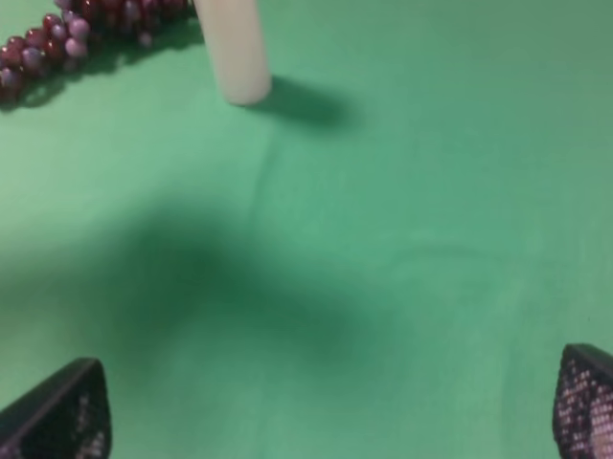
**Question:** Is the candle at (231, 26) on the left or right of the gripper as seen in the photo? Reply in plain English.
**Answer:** In the photo, the candle at (231, 26) is found to the left of the gripper.

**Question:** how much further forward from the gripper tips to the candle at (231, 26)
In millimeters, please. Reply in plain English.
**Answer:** Projected onto the approach axis, the distance from the fingertips to the candle at (231, 26) comes to 381 millimeters.

